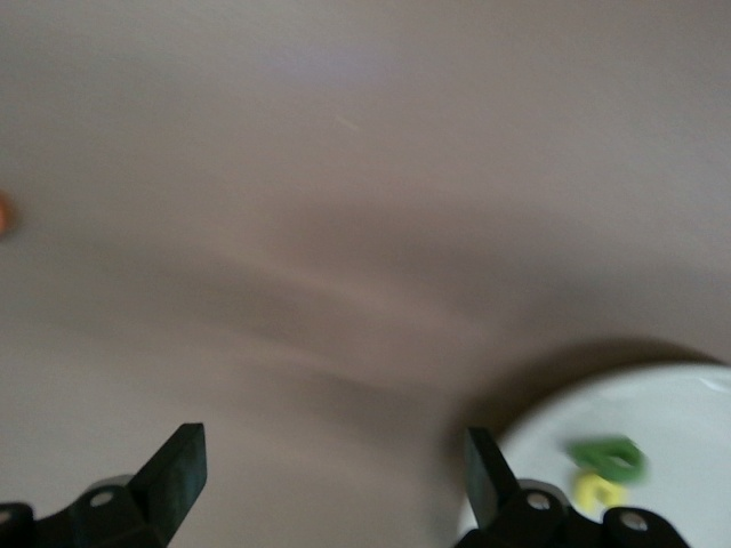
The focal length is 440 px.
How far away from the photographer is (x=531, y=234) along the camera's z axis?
0.204 meters

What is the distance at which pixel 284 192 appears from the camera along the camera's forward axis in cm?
20.0

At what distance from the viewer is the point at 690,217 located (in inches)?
7.83

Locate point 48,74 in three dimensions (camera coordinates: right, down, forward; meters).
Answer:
(-0.136, -0.086, 0.187)

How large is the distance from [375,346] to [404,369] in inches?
0.79

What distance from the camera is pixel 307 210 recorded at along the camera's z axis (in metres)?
0.203

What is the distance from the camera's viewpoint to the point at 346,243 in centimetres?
20.7

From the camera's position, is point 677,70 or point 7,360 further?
point 7,360

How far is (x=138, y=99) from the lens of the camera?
0.621 ft

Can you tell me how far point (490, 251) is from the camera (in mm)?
207

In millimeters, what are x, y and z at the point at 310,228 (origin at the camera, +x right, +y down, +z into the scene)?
(-27, -22, 206)

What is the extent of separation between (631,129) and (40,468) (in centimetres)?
35.8

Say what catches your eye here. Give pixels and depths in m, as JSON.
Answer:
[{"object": "yellow letter", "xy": [599, 491], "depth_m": 0.240}, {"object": "green letter", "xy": [608, 456], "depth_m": 0.233}]

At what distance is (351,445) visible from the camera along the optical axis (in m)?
0.245

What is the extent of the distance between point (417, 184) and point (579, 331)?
109 millimetres

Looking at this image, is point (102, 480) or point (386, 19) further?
point (102, 480)

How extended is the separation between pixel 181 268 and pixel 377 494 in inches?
6.60

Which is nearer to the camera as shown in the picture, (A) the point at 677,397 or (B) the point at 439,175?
(B) the point at 439,175
